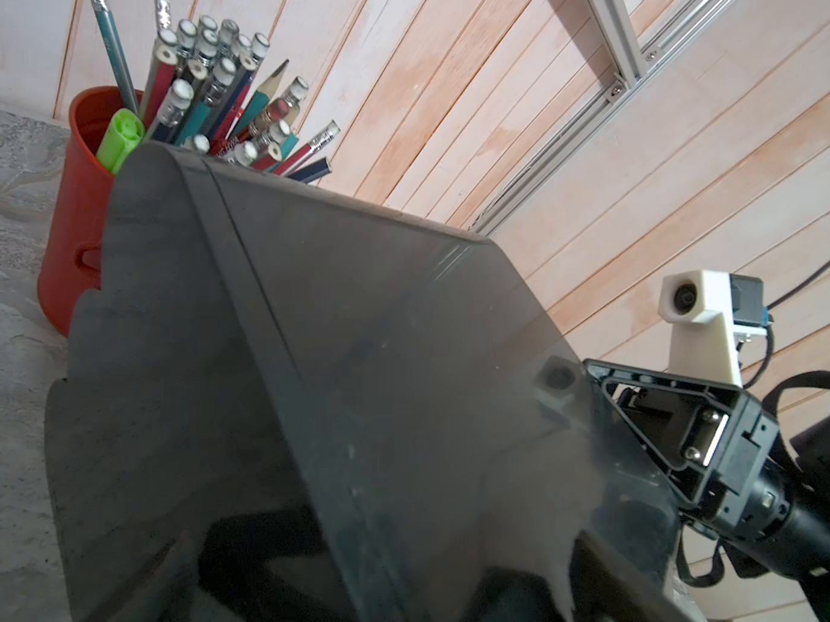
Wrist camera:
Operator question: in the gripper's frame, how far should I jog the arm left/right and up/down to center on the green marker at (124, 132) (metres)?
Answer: 0.104 metres to the left and 0.079 metres up
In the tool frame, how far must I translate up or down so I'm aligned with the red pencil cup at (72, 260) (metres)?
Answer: 0.022 metres up
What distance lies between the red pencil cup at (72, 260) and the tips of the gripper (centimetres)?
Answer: 20.6 centimetres
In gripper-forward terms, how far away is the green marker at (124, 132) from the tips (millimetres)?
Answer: 117 millimetres
